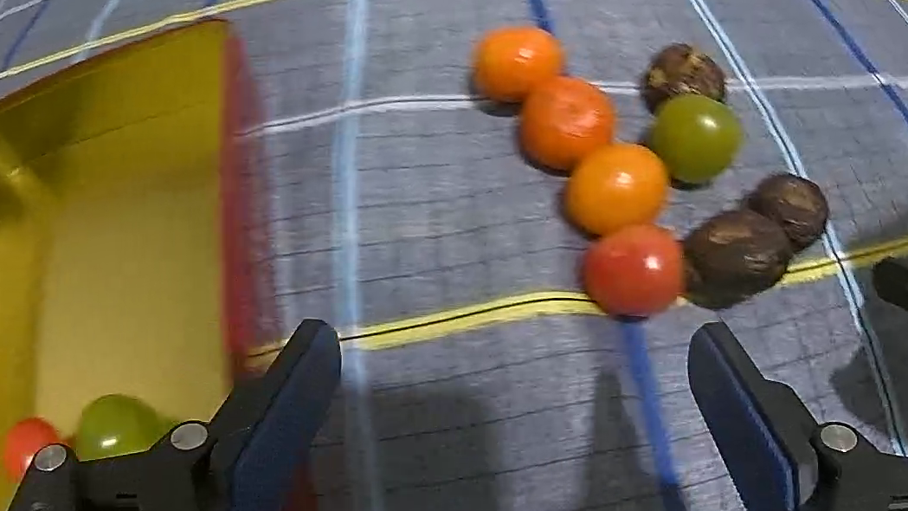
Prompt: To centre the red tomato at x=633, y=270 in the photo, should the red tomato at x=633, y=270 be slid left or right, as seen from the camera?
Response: Left.

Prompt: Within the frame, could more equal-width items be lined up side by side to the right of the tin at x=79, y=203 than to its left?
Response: Yes.

